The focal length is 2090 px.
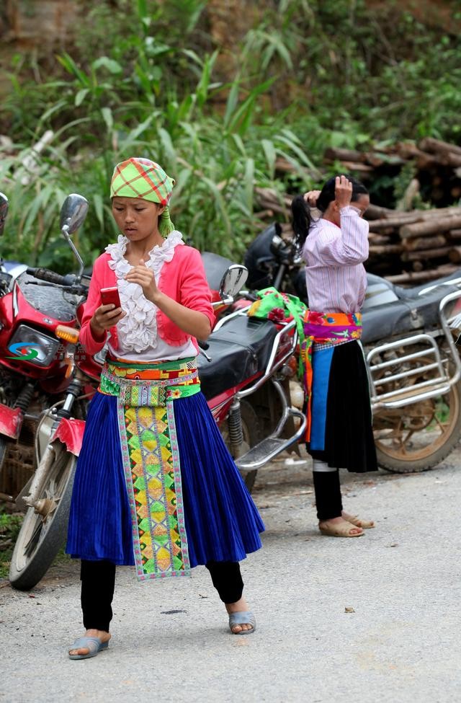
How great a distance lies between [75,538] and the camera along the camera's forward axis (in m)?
7.27

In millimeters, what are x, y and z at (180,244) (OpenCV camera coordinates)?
(-175, -372, 7312)

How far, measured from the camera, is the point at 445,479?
41.5ft

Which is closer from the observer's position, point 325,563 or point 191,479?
point 191,479

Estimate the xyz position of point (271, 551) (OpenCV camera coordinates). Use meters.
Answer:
(0.20, 0.97, 10.20)

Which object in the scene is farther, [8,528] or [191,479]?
[8,528]

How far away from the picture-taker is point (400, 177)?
19656 millimetres

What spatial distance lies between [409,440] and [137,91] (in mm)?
10585

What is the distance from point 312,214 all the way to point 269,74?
1788cm

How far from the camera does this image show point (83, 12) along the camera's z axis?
2861 centimetres

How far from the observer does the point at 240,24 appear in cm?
2847

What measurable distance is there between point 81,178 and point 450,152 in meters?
4.03

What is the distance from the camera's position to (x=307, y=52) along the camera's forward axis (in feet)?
95.3

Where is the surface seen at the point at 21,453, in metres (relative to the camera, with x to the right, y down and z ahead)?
(-1.01, 0.49, 10.15)

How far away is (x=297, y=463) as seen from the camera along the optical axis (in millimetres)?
14242

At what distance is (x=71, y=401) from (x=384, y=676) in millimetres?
2923

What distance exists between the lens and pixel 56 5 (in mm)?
28719

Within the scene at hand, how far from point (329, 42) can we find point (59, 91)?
12.8 ft

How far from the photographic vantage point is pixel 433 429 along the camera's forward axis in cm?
1498

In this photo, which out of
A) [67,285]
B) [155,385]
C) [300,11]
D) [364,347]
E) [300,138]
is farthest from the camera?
[300,11]

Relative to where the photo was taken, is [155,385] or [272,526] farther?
[272,526]

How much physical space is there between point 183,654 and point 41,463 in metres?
1.85

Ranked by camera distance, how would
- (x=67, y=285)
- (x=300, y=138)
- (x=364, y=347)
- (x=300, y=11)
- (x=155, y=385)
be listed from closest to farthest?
(x=155, y=385) → (x=67, y=285) → (x=364, y=347) → (x=300, y=138) → (x=300, y=11)
